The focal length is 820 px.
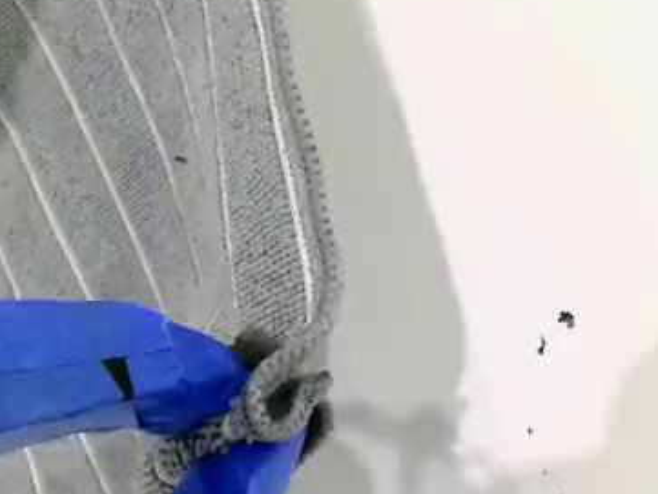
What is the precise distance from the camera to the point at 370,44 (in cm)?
19.6

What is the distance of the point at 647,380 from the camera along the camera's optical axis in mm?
174

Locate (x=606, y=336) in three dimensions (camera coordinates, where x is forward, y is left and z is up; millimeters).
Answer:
(176, -60, -19)

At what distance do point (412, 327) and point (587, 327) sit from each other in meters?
0.041

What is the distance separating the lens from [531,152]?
0.591 ft

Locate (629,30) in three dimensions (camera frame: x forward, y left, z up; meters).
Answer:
(0.166, -0.059, 0.043)

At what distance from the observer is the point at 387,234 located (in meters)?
0.200

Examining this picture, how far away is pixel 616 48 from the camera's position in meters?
0.168

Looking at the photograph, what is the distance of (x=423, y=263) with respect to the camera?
0.195 m

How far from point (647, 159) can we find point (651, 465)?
6.6cm

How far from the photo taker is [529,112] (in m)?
0.179

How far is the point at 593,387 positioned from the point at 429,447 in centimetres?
4.3

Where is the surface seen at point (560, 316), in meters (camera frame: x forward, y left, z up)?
(0.180, -0.051, -0.015)

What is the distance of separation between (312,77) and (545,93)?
0.057 meters

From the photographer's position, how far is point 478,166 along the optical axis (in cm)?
18.7

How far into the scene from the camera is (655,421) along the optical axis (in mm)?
174

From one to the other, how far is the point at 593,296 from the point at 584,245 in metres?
0.011

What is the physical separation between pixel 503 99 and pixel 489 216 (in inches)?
1.00
